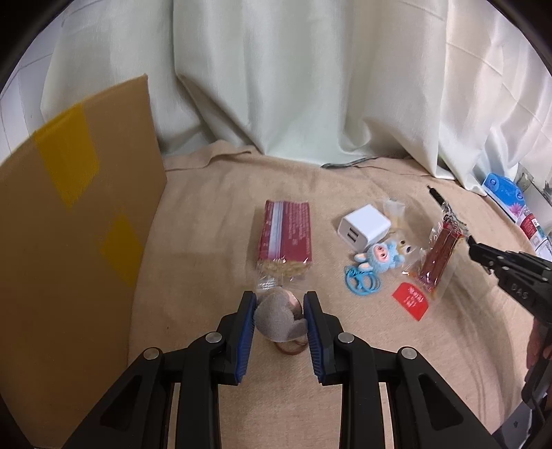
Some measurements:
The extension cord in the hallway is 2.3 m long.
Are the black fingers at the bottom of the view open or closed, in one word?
Open

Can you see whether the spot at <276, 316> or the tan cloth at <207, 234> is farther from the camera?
The tan cloth.

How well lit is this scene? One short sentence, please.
The scene is evenly and brightly lit.

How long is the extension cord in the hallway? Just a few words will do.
2.3 m long

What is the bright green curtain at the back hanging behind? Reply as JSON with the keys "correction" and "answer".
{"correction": "The curtain is white, not bright green.", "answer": "It hangs behind the tan surface with the objects on it."}

